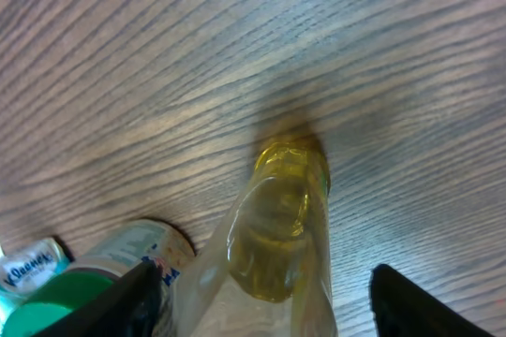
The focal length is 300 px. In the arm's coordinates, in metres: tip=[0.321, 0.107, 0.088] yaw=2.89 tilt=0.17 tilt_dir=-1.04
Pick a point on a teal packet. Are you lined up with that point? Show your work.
Teal packet: at (10, 279)
Where the gripper would land: (293, 177)
Gap right in the image ~ -0.177 m
Gap up in the image ~ -0.065 m
Image right, in the arm's axes = (cos(yaw), sin(yaw)) = (cos(2.89), sin(2.89)) = (-0.969, 0.249)
Image up, in the arm's axes = (-sin(yaw), cos(yaw)) = (-0.249, -0.969)
Move = gap right * image right + gap up * image up = -0.177 * (-0.969, 0.249) + (-0.065) * (-0.249, -0.969) = (0.188, 0.019) m
New position = tip + move = (0.321, 0.107) + (0.188, 0.019) = (0.509, 0.126) m
Distance to move = sqrt(0.188**2 + 0.019**2) = 0.189 m
Lined up (within 0.02 m)? 0.189 >= 0.02, so no
